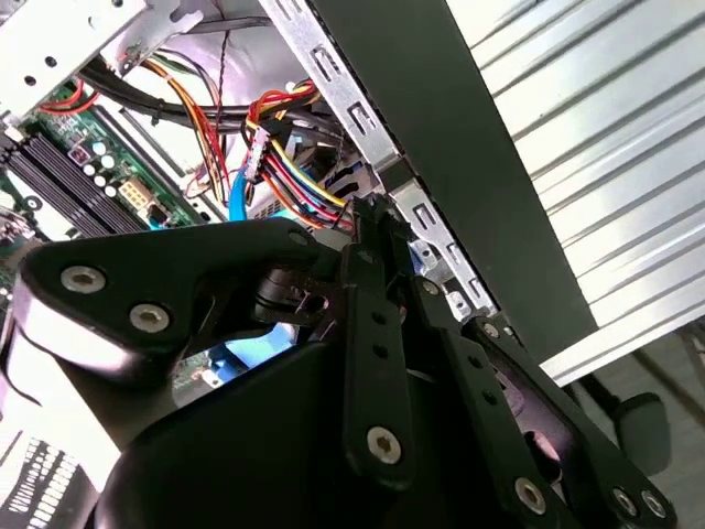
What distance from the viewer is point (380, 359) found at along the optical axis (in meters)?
0.080

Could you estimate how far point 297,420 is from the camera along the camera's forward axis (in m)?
0.069

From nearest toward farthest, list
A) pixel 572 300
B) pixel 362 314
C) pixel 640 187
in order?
pixel 362 314 < pixel 572 300 < pixel 640 187

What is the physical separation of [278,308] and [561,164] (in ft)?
1.076

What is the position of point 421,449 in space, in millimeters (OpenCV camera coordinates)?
(12, 32, 75)

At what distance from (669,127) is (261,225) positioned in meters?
0.385

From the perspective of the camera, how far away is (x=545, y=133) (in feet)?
1.126

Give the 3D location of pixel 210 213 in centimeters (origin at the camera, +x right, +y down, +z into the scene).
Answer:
(-10.8, -3.8, 33.7)

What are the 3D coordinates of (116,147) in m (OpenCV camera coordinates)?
(-0.161, -0.079, 0.297)

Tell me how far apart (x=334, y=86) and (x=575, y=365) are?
447mm

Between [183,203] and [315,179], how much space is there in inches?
4.29

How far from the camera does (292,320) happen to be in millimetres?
109

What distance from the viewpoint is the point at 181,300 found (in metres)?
0.075

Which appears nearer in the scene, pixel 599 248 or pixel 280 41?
pixel 280 41

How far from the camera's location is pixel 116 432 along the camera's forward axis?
0.204ft

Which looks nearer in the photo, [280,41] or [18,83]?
[18,83]

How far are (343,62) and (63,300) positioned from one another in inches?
4.59

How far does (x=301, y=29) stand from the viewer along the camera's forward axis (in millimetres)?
140

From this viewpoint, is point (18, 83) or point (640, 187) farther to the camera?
point (640, 187)

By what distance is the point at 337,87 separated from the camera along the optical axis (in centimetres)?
15.0

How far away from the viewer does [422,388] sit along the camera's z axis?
0.089 meters

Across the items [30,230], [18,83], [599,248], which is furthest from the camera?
[599,248]

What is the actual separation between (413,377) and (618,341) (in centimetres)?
46.3
